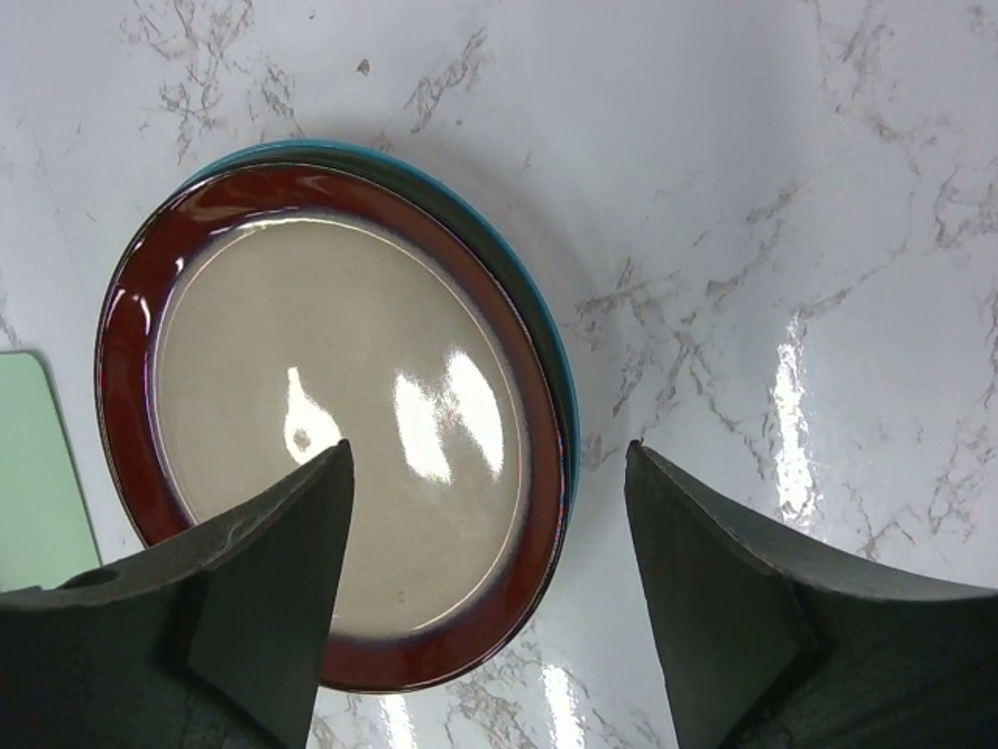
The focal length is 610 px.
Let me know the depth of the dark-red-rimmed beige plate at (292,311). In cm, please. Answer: 23.1
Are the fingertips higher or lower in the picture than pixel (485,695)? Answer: higher
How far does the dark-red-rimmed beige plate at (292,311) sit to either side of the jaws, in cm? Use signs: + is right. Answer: -7.5
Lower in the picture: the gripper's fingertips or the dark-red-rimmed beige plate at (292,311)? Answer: the gripper's fingertips
